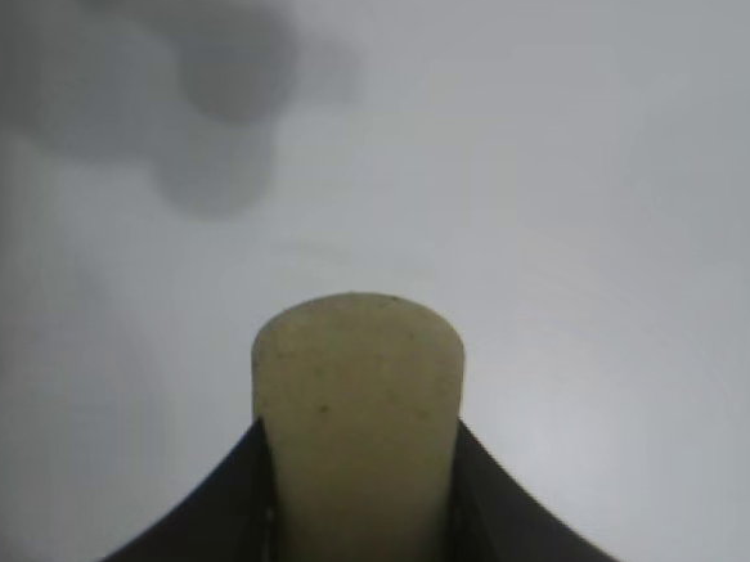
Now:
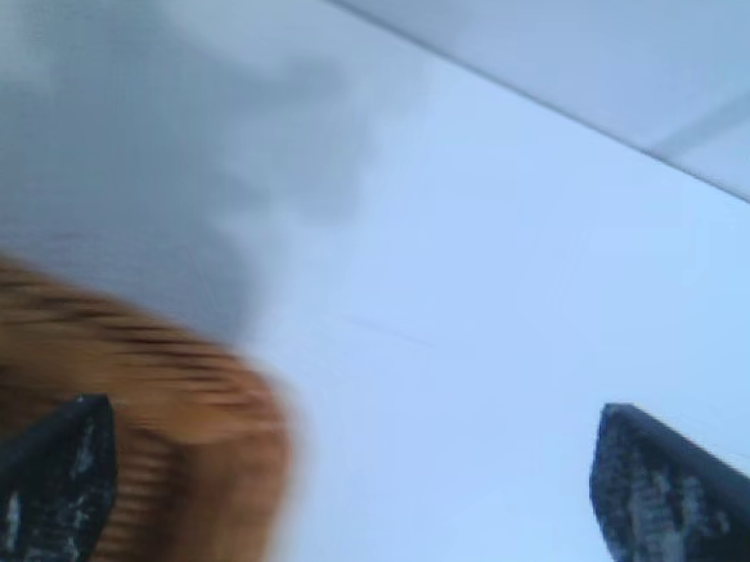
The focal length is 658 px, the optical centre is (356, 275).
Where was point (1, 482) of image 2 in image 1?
on the gripper
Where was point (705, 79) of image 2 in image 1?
out of view
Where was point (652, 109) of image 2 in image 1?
out of view
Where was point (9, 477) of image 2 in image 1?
on the gripper
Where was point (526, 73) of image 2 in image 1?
out of view
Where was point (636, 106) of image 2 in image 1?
out of view
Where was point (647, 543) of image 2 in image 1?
on the gripper
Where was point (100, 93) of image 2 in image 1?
out of view
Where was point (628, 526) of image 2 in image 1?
on the gripper
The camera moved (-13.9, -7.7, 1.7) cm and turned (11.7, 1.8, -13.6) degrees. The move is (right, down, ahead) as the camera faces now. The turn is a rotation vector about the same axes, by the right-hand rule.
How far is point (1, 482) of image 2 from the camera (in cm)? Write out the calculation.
Match in image 1: it moves with the camera, so can't triangulate
Estimated depth: about 8.6 cm
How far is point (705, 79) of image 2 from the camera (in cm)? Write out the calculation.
Match in image 1: out of view, so can't triangulate
Estimated depth: about 25.0 cm
